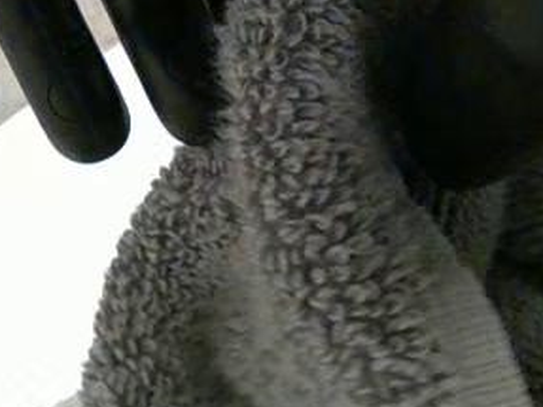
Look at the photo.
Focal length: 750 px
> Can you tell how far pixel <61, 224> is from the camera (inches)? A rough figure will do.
Its depth is about 18 in.
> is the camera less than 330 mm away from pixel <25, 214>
no
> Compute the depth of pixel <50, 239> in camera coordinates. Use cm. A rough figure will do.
44 cm.
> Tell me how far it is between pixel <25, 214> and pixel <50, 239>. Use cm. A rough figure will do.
Around 5 cm, point to point.
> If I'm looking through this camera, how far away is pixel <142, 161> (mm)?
It's about 467 mm away.
